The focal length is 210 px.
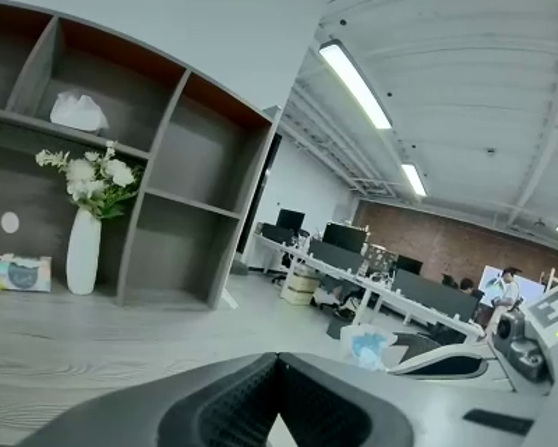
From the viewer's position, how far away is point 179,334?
0.38 m

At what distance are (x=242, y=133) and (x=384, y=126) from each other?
2.20m

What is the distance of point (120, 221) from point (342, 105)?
3.07 m

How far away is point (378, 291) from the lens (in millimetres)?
2038

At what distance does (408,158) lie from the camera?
3.45 m

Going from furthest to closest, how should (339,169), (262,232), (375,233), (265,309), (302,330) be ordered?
(375,233)
(339,169)
(262,232)
(265,309)
(302,330)

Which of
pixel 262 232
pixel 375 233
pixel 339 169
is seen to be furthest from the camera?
pixel 375 233

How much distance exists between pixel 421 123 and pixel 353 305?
2732 millimetres

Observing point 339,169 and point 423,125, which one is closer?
point 423,125

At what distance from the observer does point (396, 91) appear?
2.11 m

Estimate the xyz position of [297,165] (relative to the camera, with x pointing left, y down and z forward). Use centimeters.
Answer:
(-38.4, -119.5, 432.4)

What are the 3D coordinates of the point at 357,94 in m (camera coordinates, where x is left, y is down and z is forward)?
(-0.747, -1.260, 1.858)

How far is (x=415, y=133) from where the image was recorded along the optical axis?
106.54 inches

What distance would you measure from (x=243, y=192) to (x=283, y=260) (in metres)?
3.51

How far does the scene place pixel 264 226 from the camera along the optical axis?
12.164 ft

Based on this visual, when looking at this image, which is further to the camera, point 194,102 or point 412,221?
point 412,221

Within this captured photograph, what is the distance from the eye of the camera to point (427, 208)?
15.010 feet

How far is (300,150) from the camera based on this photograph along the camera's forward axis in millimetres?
4298

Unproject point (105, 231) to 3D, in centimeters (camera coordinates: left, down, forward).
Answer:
(42.5, 0.6, 43.3)

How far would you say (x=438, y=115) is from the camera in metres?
2.13

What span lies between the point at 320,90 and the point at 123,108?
8.963 feet

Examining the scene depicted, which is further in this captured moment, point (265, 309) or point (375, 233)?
point (375, 233)

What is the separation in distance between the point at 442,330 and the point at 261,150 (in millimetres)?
3276
